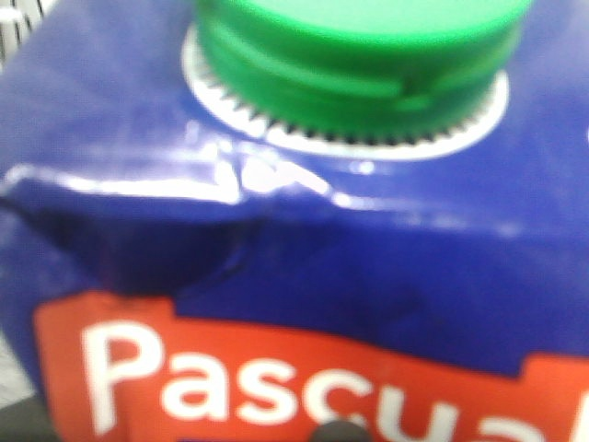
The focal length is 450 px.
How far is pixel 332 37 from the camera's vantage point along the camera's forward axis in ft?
0.263

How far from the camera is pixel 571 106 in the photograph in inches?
3.67

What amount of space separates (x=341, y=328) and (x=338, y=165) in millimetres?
32

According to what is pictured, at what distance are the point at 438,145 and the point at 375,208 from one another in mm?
21

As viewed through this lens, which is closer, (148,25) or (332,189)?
(332,189)

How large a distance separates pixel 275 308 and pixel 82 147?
1.83 inches

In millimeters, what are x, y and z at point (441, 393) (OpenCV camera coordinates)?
(30, 39, 93)

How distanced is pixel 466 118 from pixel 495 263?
31mm

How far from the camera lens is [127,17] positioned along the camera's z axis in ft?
0.356

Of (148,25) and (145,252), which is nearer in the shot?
(145,252)

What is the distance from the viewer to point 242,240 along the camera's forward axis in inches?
3.16

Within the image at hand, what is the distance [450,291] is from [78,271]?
0.069 m

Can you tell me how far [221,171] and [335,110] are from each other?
25mm

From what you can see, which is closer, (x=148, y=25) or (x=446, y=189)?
(x=446, y=189)

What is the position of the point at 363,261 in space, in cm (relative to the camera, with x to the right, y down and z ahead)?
(1.2, 1.1, 8.0)

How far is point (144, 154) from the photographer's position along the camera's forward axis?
3.24 inches

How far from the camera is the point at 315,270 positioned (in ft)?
0.271

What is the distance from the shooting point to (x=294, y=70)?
0.083 m

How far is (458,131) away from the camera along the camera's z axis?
90 millimetres

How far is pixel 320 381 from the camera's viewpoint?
0.094 metres

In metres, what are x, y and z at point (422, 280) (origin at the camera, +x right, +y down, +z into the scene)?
(0.023, 0.014, 0.081)
